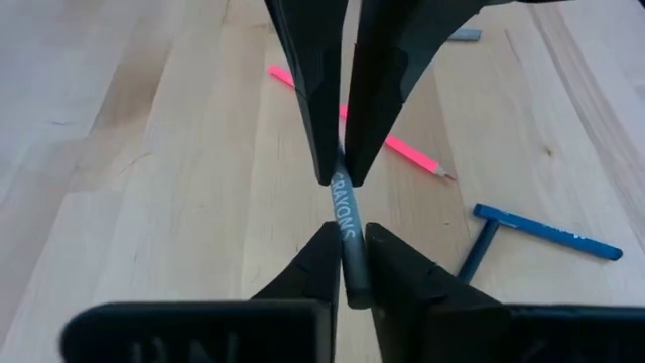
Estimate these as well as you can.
The distance from the surface at 61,190 to the grey crayon at 351,264 is 25.2 cm.
Looking at the grey crayon at 351,264 and the surface at 32,251, what sits nearer the lens is the grey crayon at 351,264.
Depth-wise, of the surface at 313,177 and the surface at 78,88, the nearer is the surface at 313,177.
